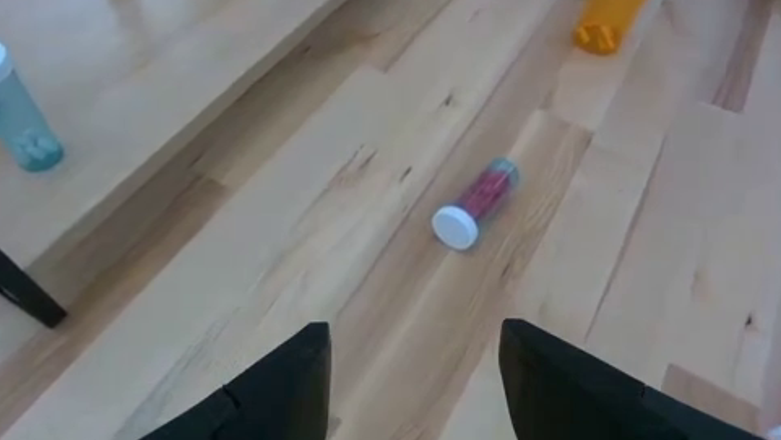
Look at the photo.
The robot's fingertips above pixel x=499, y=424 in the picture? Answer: Yes.
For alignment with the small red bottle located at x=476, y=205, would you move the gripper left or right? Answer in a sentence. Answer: For alignment with the small red bottle located at x=476, y=205, the direction of travel is right.
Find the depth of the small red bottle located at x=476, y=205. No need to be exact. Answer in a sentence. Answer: The distance between the camera and the small red bottle located at x=476, y=205 comes out to 0.31 metres.
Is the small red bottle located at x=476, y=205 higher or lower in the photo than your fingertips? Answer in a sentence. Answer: In the photo, the small red bottle located at x=476, y=205 appears higher than the fingertips.
